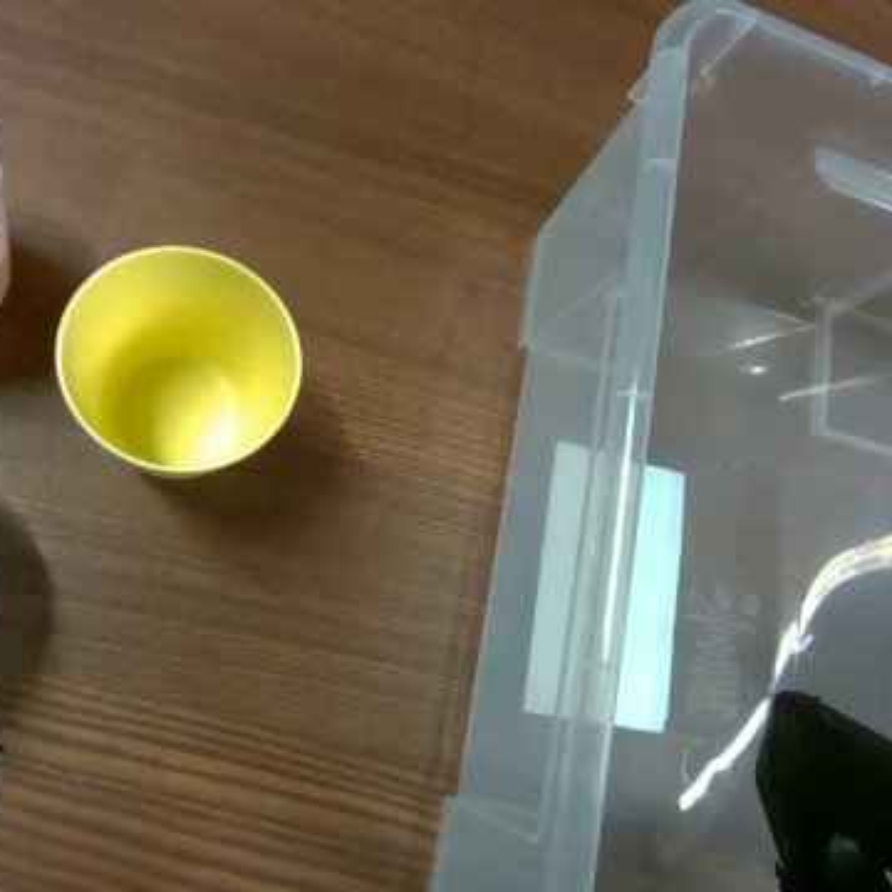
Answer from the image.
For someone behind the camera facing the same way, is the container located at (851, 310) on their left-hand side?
no
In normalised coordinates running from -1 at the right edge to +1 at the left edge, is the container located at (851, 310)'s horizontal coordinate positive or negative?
negative
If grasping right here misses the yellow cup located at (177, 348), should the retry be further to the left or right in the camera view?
left
